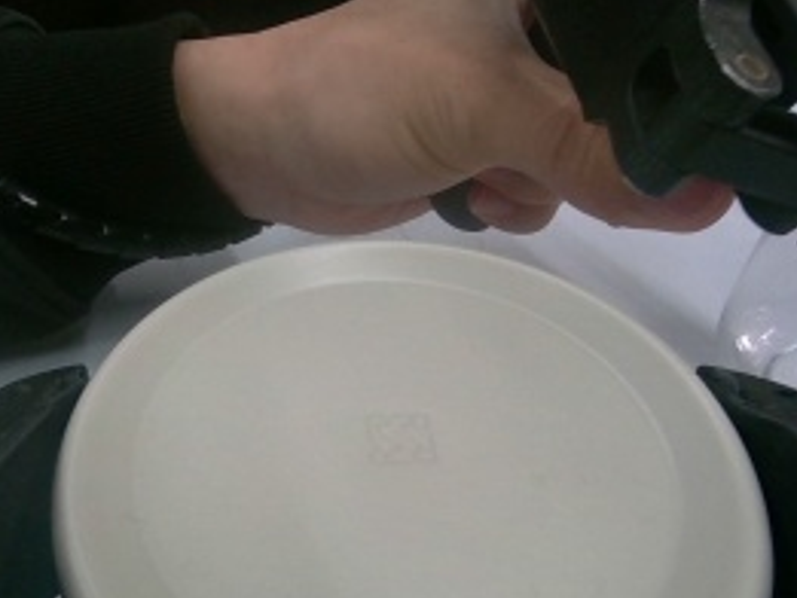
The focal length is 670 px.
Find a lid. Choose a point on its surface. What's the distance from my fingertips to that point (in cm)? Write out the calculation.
Where the fingertips would meet: pixel (378, 398), depth ≈ 11.2 cm
Lid: pixel (413, 523), depth ≈ 6.8 cm
Ahead = object depth − fingertip depth = 6.8 − 11.2 = -4.4 cm
Right of the fingertips ≈ 0.0 cm
Down from the fingertips ≈ 1.0 cm
Distance = √(ahead² + right² + down²) = √((-4.4)² + 0.0² + 1.0²) = 4.5 cm
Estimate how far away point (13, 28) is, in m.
0.198
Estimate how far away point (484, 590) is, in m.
0.063
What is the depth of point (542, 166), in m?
0.143
